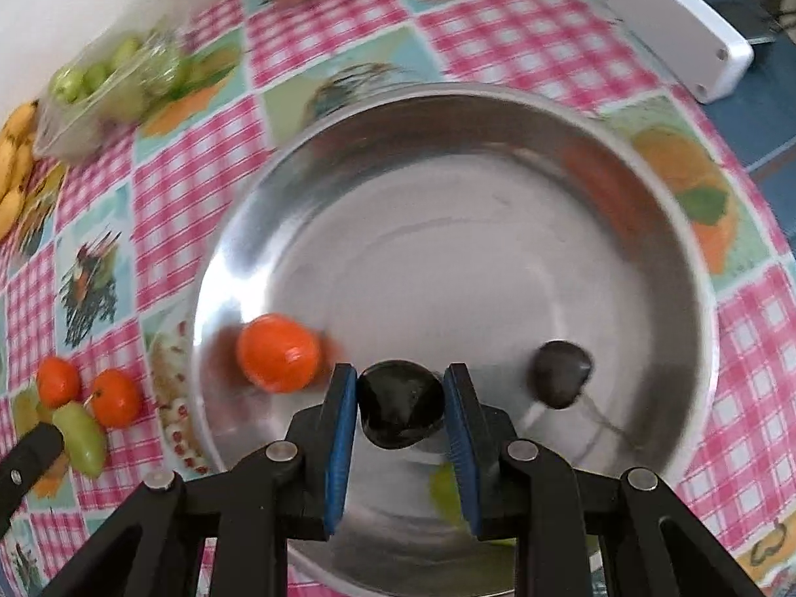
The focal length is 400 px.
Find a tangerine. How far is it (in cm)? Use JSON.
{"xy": [278, 352], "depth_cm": 15.9}
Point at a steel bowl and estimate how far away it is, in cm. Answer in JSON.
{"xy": [627, 164], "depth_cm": 14.5}
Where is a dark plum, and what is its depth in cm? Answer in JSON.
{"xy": [399, 403], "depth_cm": 11.0}
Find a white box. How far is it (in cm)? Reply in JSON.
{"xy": [669, 19], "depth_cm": 16.2}
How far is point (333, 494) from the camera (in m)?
0.072
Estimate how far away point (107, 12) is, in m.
0.277
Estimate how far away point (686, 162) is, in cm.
16.8
